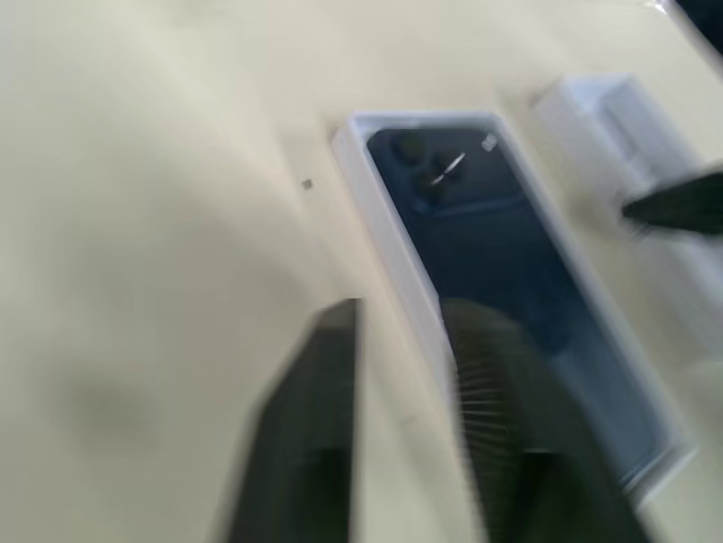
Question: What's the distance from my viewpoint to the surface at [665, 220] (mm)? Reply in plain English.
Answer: The surface at [665, 220] lies at roughly 191mm from the camera.

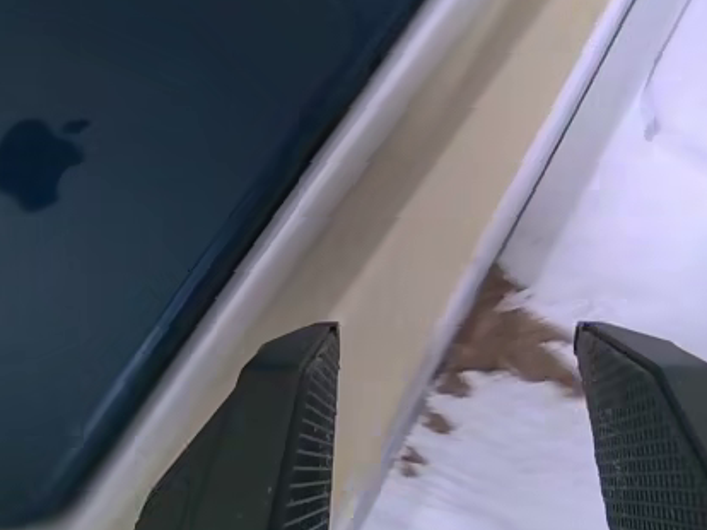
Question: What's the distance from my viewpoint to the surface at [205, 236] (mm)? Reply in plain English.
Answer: The surface at [205, 236] lies at roughly 101mm from the camera.

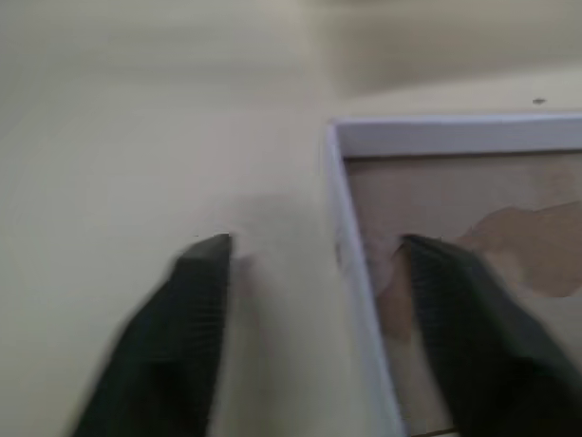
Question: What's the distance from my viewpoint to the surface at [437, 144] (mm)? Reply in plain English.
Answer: The surface at [437, 144] lies at roughly 123mm from the camera.

